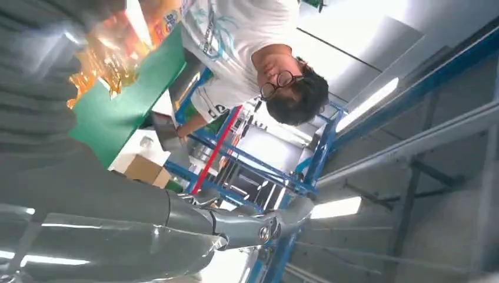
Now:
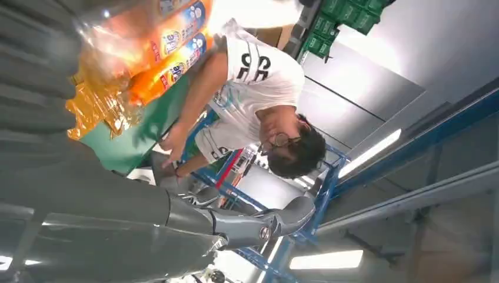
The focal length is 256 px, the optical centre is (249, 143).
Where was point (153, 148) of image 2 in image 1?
[152, 108]
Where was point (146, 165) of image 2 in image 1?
[148, 125]
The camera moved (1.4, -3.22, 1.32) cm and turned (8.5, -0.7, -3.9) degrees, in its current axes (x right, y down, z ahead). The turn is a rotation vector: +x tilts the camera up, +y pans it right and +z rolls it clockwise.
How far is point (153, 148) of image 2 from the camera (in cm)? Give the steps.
Same point in image 1: (152, 108)
Lens distortion: small
Without the rotation = (152, 108) rotated by (-8.5, 0.7, 3.9) degrees = (158, 140)
Shift in y = 140 - 148 = -8 px, too small to triangulate
Depth ≈ 96.1 cm
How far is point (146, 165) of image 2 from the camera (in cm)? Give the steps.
Same point in image 1: (148, 125)
Lens distortion: small
Without the rotation = (148, 125) rotated by (-8.5, 0.7, 3.9) degrees = (152, 156)
Shift in y = 156 - 165 = -9 px, too small to triangulate
Depth ≈ 94.0 cm
